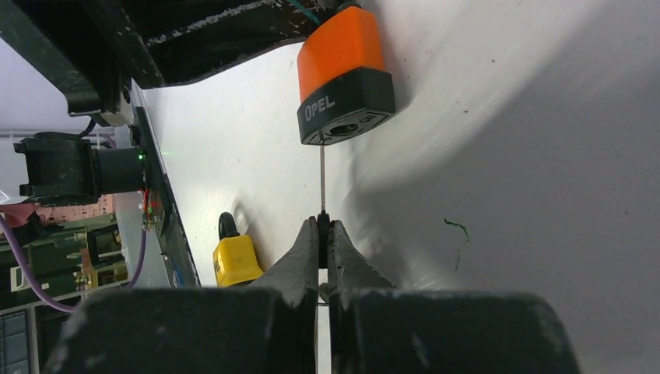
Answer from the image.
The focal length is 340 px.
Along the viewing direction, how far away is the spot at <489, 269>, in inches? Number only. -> 4.3
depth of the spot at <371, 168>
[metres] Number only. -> 0.146
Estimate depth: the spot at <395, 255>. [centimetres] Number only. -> 14.1
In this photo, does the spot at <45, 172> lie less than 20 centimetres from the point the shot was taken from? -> No
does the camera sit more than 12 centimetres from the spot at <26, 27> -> No
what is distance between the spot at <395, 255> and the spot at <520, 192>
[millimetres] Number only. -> 57
